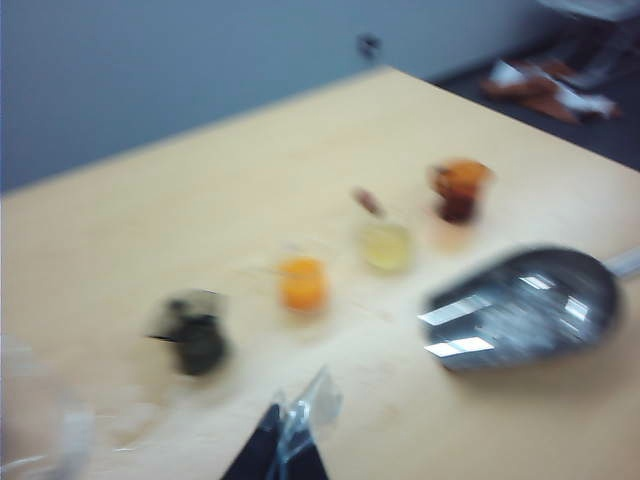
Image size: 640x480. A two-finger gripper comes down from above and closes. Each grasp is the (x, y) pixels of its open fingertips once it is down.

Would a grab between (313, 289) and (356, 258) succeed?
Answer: No

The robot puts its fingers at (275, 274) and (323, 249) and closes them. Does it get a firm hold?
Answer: No

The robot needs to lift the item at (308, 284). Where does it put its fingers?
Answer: [[273, 288], [334, 285]]

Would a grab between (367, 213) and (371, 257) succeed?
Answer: No

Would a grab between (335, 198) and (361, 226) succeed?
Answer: No

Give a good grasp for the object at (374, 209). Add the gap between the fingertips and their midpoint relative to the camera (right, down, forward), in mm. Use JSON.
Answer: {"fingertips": [[341, 214], [396, 224]], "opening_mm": 71, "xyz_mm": [50, -27, 563]}

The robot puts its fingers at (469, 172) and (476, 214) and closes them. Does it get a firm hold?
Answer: Yes

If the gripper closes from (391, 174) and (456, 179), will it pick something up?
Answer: No

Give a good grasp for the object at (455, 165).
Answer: [[423, 189], [494, 196]]

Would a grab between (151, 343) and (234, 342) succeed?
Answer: Yes

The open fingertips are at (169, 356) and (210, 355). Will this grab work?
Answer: No

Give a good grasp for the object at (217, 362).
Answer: [[146, 340], [242, 328]]

